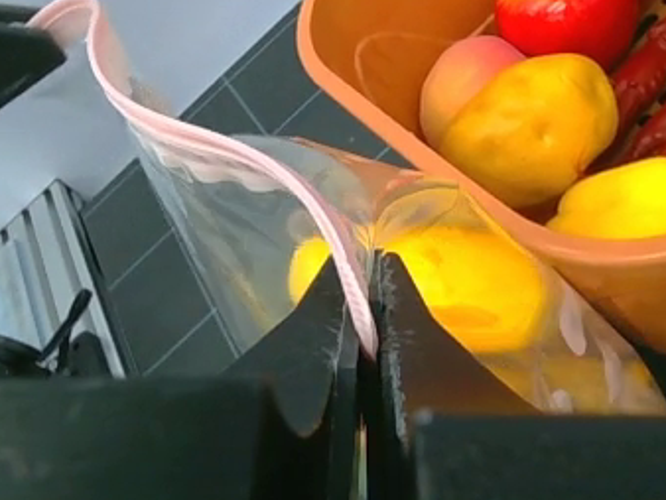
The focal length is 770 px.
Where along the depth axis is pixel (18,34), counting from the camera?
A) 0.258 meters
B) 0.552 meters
A) 0.258 meters
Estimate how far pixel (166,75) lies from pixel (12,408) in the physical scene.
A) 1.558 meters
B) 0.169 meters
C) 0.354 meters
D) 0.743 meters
D) 0.743 meters
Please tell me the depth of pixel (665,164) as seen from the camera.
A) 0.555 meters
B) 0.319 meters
B) 0.319 meters
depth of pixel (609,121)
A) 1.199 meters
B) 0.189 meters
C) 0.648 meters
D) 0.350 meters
D) 0.350 meters
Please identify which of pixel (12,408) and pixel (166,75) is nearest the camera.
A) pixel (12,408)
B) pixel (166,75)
A) pixel (12,408)
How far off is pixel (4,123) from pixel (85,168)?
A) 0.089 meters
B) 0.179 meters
A) 0.089 meters
